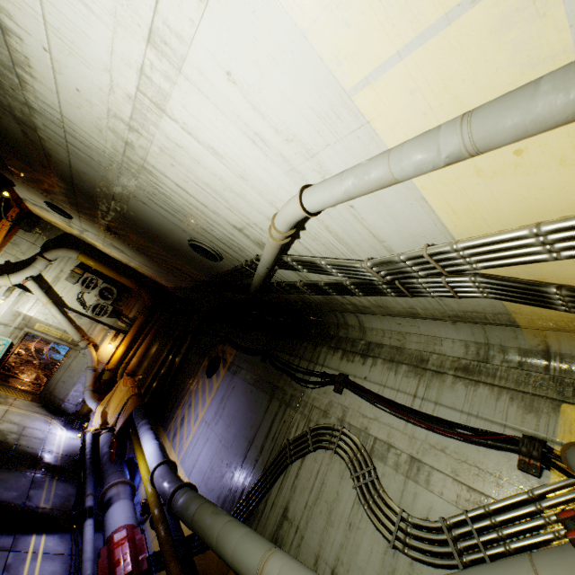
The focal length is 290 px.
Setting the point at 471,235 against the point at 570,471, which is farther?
the point at 570,471

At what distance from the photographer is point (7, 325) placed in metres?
12.3

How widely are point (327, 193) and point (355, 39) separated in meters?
1.06

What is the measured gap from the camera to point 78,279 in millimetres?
13680

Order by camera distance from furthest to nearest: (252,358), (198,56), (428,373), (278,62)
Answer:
(252,358)
(428,373)
(198,56)
(278,62)

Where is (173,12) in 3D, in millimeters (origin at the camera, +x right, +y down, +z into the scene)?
(-769, -1862, 1944)

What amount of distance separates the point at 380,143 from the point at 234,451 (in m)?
7.36

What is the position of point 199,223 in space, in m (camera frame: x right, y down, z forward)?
(-1.58, -1.16, 5.18)

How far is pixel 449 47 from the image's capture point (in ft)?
4.86

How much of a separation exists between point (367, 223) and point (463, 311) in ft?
6.53

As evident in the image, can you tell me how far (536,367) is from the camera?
3.61 metres

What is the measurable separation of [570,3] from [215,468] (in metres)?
8.87

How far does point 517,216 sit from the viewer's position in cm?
220

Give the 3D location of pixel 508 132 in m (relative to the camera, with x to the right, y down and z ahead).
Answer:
(1.12, -0.78, 1.45)

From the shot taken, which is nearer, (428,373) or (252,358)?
(428,373)

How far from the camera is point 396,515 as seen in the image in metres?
3.89

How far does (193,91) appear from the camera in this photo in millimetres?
2488

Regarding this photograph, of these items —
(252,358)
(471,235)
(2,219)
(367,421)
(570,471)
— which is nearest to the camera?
(471,235)

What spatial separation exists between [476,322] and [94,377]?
15912 mm

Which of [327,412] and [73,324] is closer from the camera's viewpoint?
[327,412]

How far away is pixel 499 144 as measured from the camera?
1529mm

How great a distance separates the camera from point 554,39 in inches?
51.1

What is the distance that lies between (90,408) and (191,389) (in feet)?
21.9
